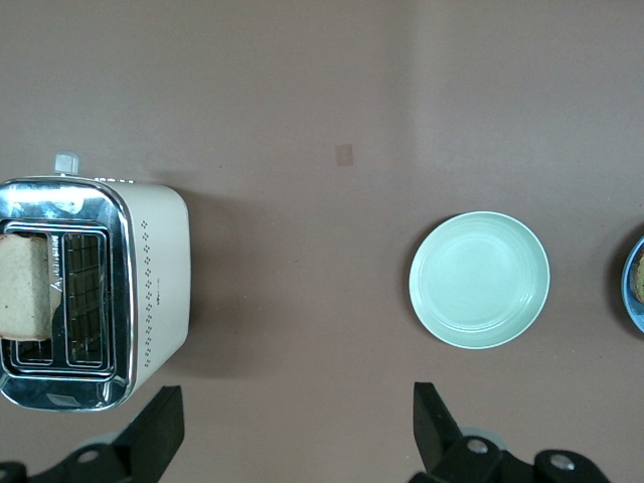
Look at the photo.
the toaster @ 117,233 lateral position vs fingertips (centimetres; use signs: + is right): -19.7
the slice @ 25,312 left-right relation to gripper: left
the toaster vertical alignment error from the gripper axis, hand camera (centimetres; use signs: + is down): -5.4
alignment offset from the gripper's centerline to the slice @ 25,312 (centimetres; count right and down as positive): -28.9, 2.4
